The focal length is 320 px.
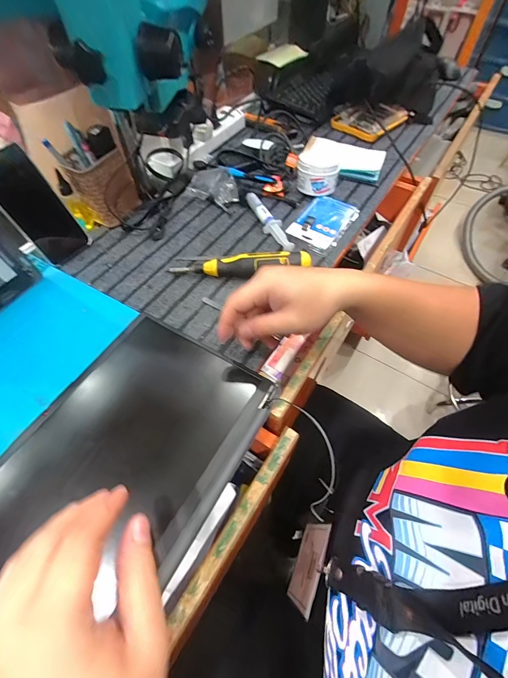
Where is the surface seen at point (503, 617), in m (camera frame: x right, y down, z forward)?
(0.149, 0.166, 0.190)

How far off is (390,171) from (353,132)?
154mm

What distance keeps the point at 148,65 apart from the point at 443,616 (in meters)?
0.622

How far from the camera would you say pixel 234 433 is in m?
0.363

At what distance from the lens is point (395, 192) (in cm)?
70.4

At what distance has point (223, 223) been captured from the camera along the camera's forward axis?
0.583 meters

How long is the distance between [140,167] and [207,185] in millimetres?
124

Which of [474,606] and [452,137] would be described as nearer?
[474,606]

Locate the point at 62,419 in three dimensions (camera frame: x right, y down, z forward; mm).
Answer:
(-238, 100, 393)

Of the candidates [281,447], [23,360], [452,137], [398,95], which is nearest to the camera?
[281,447]

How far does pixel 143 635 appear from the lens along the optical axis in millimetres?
168

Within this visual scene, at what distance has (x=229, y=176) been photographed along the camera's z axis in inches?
24.01

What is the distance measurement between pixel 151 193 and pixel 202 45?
9.57 inches

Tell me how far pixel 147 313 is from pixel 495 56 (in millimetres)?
2711

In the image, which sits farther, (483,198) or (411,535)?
(483,198)

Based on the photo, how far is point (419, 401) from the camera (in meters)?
1.212

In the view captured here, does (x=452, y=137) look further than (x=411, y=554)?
Yes

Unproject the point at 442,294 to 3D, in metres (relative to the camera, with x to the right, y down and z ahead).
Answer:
(0.228, -0.053, 0.384)

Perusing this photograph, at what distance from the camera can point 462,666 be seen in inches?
7.64

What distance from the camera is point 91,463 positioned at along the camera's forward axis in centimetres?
38.7

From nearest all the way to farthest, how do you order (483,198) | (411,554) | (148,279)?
(411,554) → (148,279) → (483,198)

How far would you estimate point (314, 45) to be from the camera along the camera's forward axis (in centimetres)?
86.9

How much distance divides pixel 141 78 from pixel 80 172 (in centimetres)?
17.8
